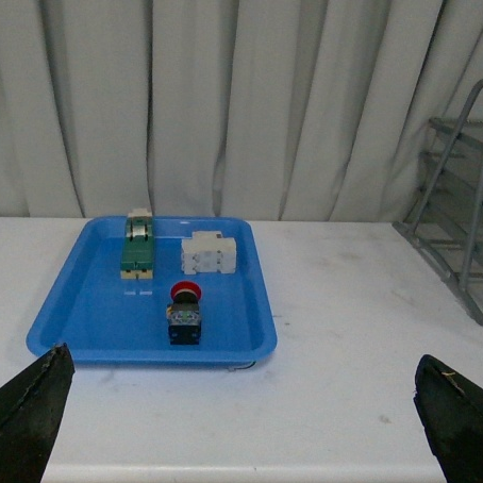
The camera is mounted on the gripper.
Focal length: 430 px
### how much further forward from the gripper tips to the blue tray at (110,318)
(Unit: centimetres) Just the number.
34.3

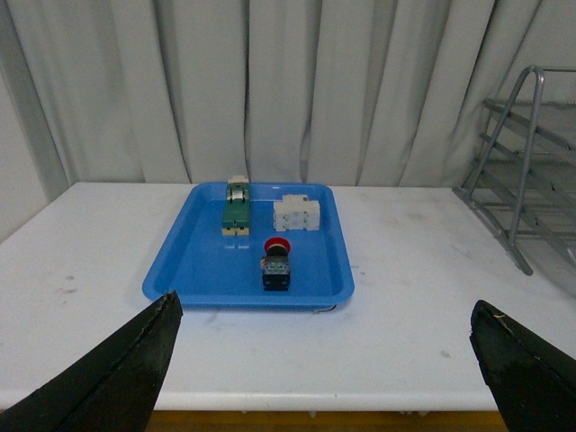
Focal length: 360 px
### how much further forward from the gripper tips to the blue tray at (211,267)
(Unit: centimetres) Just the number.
34.7

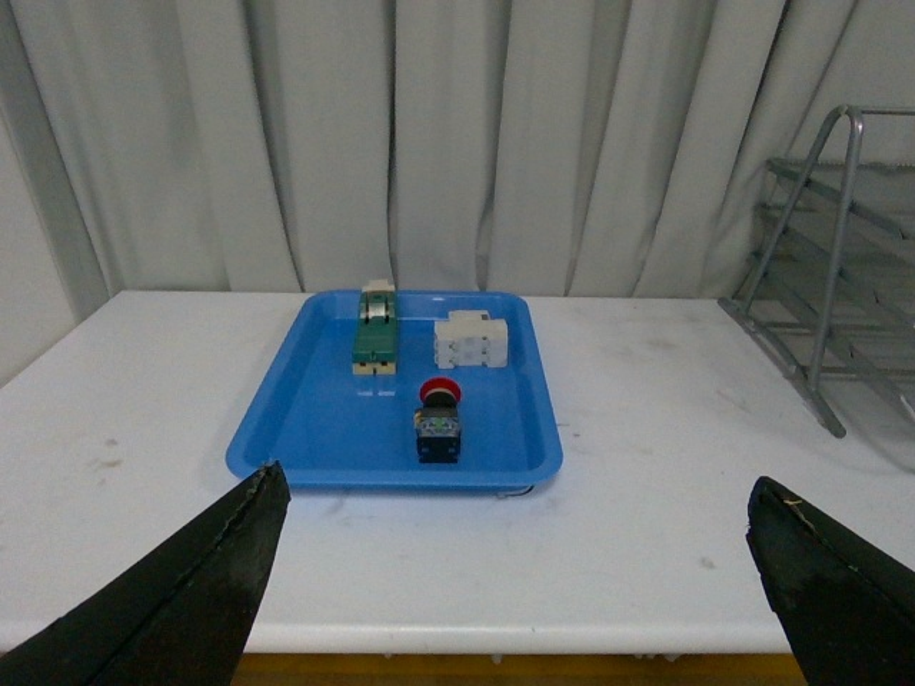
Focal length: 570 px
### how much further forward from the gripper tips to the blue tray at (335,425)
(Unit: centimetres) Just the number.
34.8

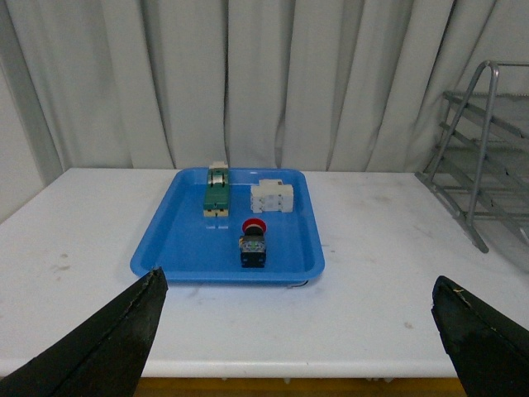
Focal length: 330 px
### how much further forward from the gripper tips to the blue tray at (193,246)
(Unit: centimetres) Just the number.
34.7

